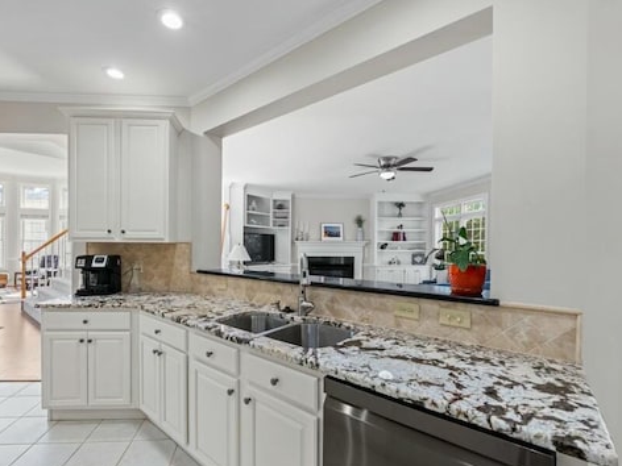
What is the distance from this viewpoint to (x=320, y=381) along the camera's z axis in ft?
4.57

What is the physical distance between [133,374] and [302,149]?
3481mm

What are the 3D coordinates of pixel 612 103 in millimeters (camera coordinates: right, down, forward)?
(1110, -480, 1509)

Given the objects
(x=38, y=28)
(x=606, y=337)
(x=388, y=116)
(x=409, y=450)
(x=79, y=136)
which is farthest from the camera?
(x=388, y=116)

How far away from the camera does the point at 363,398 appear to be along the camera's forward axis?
124 centimetres

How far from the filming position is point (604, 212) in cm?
149

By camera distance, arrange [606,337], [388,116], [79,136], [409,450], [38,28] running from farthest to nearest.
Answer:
[388,116]
[79,136]
[38,28]
[606,337]
[409,450]

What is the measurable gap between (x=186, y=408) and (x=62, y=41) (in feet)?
8.33

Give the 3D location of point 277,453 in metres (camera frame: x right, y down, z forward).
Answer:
(-0.15, 0.98, 1.53)

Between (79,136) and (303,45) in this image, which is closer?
(303,45)

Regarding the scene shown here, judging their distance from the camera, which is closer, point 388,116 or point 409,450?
point 409,450

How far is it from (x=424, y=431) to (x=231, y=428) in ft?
3.51

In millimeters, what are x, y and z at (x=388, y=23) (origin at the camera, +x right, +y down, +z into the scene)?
(384, -1087, 1978)

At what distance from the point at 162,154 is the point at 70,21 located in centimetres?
108

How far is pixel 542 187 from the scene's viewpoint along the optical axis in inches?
60.8

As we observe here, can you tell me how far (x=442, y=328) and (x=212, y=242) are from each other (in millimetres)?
2210

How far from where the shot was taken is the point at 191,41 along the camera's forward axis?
2383mm

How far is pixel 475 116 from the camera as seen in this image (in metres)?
3.89

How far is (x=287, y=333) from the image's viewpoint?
202 cm

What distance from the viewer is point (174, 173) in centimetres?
309

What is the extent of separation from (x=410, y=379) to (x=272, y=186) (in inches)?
268

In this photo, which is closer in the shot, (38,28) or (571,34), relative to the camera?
(571,34)

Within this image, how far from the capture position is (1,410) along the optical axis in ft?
8.44
